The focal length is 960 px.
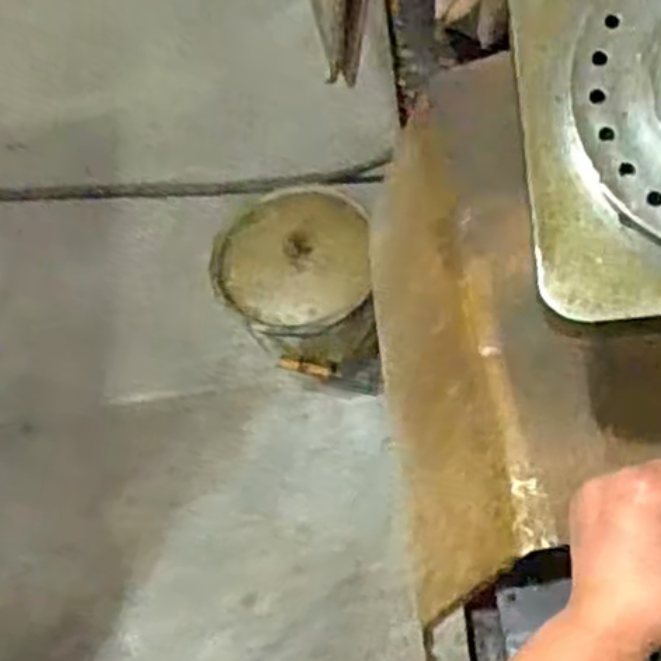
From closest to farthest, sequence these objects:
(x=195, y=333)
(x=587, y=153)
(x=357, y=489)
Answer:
(x=587, y=153) → (x=357, y=489) → (x=195, y=333)

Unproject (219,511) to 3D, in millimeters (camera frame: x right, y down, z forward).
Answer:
(-187, 307, 1621)

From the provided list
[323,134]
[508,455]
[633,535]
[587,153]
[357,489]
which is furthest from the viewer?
[323,134]

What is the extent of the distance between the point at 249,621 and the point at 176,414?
374 millimetres

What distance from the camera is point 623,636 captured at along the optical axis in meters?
0.414

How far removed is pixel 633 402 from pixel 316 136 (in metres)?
1.442

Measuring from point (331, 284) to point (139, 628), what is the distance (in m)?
0.645

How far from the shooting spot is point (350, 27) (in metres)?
1.231

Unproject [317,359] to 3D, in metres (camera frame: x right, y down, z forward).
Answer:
(-0.019, 0.049, 1.550)

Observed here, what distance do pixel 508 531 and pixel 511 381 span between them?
11.8 cm

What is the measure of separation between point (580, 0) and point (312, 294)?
871mm

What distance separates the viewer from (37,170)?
194.4 centimetres

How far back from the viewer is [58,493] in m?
1.638

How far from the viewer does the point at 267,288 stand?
1.428 m

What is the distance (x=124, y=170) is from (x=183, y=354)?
1.354ft

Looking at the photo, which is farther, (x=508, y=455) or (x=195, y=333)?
(x=195, y=333)

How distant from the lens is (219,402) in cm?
166.5

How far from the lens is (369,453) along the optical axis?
1555 millimetres

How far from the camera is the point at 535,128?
56.7cm

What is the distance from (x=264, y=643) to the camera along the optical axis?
1.497 metres

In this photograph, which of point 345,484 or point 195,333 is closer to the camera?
point 345,484

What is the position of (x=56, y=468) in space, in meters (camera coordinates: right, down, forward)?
(-0.456, 0.234, 1.644)

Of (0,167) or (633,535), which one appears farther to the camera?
(0,167)
